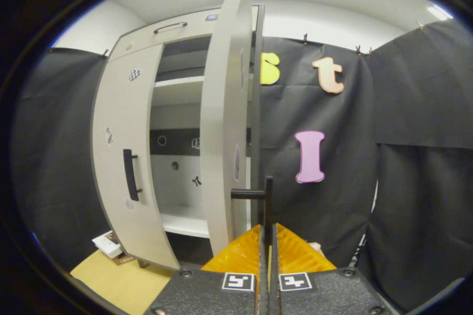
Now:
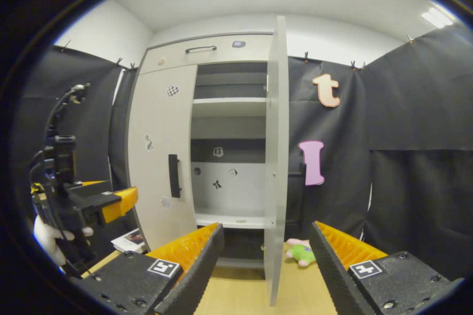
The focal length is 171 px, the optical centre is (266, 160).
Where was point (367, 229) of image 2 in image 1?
[370, 231]
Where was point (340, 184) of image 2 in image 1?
[343, 181]
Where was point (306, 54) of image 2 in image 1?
[305, 36]
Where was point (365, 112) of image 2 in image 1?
[371, 100]
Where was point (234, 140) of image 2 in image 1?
hidden
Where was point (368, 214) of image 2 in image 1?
[372, 215]
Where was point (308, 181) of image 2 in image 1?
[304, 178]
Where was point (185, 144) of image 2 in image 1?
[144, 135]
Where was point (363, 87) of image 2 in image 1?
[370, 73]
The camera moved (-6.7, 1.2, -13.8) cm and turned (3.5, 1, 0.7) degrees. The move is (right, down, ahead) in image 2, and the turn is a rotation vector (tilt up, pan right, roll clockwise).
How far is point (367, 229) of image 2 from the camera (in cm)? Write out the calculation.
Same point in image 1: (370, 231)
Lens distortion: too large to triangulate
Depth by eye ≈ 103.9 cm
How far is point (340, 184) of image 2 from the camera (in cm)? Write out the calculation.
Same point in image 1: (343, 181)
Lens distortion: too large to triangulate
Depth by eye ≈ 107.7 cm
